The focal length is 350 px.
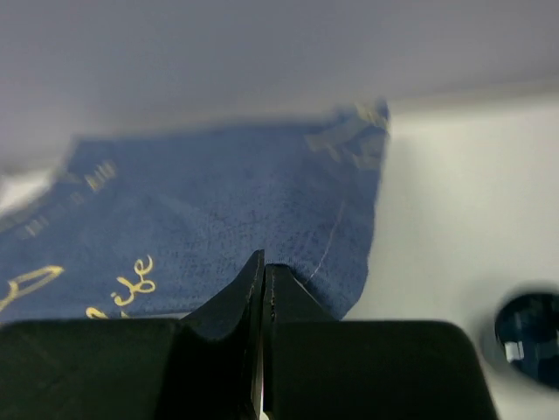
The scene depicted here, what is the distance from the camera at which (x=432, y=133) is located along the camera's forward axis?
0.524 m

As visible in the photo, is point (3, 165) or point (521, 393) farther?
point (3, 165)

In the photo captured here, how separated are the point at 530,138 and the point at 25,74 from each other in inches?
29.22

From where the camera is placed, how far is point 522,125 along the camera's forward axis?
49.0cm

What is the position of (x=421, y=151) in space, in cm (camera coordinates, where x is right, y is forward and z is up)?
(21.0, 51.4, 9.1)

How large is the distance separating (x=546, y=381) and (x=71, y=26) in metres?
0.666

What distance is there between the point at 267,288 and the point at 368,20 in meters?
0.424

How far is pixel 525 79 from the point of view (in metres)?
0.481

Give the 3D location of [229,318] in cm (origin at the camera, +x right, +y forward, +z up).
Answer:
(-1.2, 7.8, -2.4)

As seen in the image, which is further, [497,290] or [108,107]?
[108,107]

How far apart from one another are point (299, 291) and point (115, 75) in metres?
0.536

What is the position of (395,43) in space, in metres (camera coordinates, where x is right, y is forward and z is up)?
(0.148, 0.444, 0.219)

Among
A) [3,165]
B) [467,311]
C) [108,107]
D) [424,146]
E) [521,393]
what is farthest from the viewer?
[3,165]

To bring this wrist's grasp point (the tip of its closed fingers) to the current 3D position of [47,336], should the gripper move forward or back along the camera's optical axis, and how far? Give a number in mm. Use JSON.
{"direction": "back", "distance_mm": 116}

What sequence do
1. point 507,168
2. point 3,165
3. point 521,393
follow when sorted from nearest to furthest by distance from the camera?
point 521,393 < point 507,168 < point 3,165

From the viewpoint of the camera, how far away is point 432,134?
0.523 metres

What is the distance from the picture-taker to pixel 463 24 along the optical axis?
1.366 ft

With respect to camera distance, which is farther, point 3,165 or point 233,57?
point 3,165

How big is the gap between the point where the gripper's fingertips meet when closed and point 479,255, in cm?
37.2

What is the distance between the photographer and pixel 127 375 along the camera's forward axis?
0.031 meters

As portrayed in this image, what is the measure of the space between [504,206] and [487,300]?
129 millimetres

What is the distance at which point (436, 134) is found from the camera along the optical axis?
522 millimetres

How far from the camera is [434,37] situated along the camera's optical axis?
433 mm

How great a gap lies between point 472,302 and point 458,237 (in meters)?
0.083

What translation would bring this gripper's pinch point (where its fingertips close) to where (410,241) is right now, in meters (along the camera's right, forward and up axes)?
(0.176, 0.304, -0.018)

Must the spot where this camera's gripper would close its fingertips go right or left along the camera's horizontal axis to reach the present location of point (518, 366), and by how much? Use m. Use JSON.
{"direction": "right", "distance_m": 0.238}

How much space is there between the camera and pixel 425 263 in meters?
0.435
